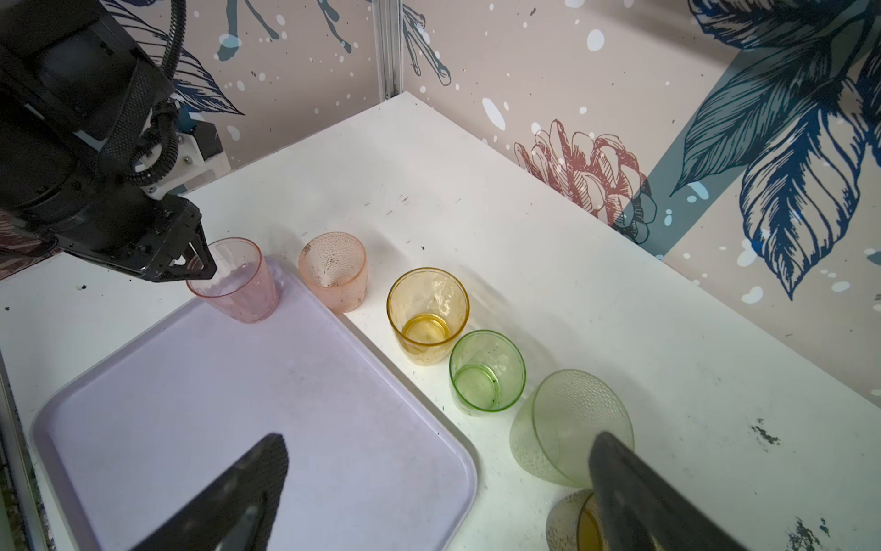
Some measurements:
viewer distance to the tray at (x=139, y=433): 31.0 centimeters
the tray lateral offset from jaws: left by 30.0 centimeters
